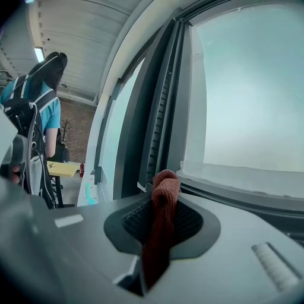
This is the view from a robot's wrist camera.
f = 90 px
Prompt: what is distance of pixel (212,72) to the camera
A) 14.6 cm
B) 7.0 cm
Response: A) 14.6 cm

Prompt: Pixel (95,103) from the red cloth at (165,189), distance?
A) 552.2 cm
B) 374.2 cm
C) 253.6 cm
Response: B) 374.2 cm

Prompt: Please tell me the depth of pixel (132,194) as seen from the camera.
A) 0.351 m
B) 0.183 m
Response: B) 0.183 m

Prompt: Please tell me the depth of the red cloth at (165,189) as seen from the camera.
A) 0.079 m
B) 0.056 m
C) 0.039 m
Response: A) 0.079 m

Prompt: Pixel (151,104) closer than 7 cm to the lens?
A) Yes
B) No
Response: B) No

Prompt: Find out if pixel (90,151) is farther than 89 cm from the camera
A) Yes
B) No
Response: A) Yes

